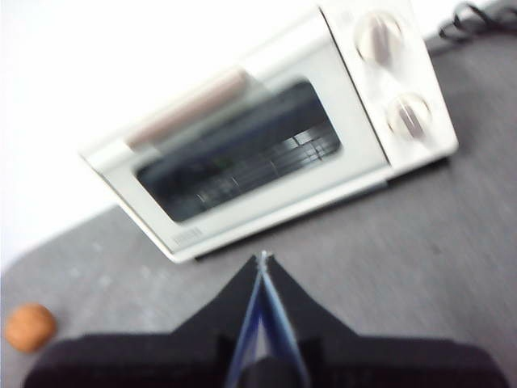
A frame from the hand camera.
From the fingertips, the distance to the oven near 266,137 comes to 258 mm.
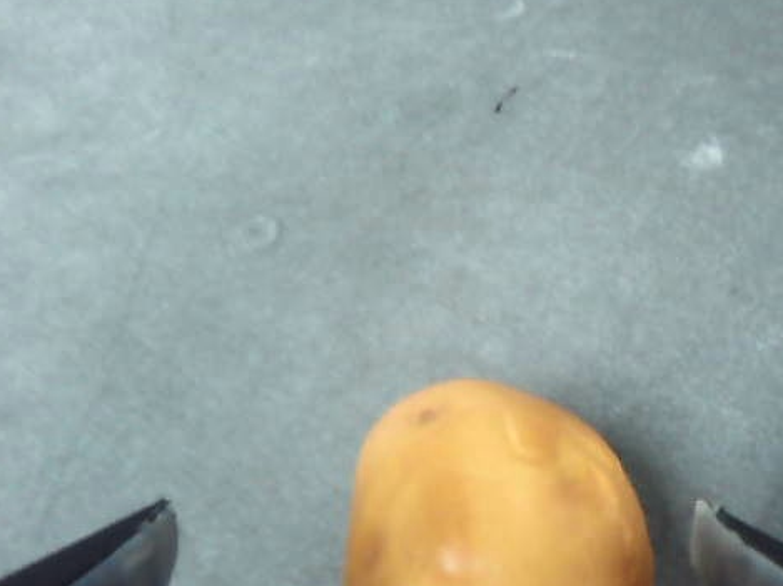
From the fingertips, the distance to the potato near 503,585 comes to 20 mm.
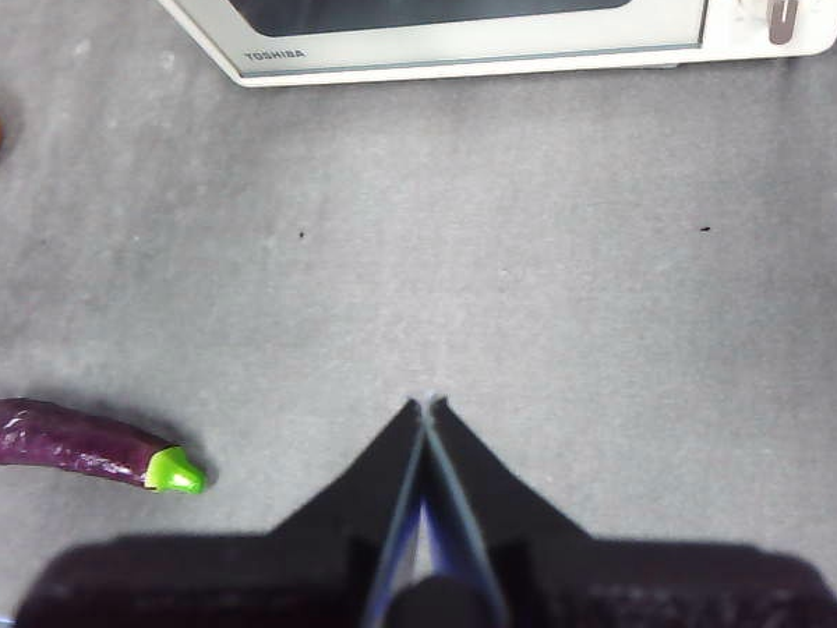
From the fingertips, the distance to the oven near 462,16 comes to 285 mm.
